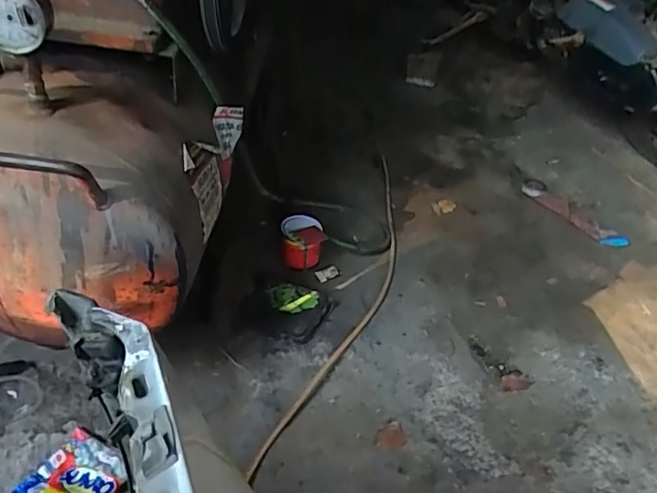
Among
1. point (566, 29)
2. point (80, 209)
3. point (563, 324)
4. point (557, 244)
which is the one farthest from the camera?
point (566, 29)

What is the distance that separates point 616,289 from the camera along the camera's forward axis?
0.98 meters

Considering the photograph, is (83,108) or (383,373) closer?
(83,108)

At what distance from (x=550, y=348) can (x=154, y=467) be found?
2.679 ft

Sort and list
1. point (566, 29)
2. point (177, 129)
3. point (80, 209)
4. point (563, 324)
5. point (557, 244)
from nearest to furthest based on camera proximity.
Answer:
1. point (80, 209)
2. point (177, 129)
3. point (563, 324)
4. point (557, 244)
5. point (566, 29)

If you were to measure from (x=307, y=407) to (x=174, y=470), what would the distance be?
0.63 m

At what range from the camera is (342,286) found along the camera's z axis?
3.081ft

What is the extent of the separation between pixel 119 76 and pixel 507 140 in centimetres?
107.7

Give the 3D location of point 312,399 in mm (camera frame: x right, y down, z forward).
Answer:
(-24, 226, 786)

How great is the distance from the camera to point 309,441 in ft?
2.40

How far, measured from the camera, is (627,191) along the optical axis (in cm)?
123.2

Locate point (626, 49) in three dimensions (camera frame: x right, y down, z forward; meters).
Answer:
(0.627, -0.415, 1.123)

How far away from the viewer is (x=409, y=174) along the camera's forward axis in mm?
1243

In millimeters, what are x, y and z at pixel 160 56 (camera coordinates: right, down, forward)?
(-183, -207, 581)

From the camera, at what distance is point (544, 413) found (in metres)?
0.78

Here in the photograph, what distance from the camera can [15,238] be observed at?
0.49m

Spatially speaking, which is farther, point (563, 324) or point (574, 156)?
point (574, 156)

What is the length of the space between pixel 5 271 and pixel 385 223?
2.367 feet

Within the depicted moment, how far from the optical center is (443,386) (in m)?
0.79

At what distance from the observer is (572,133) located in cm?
142.4

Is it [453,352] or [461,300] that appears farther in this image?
[461,300]

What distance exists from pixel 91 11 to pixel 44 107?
161 millimetres

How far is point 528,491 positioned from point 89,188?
0.62 metres
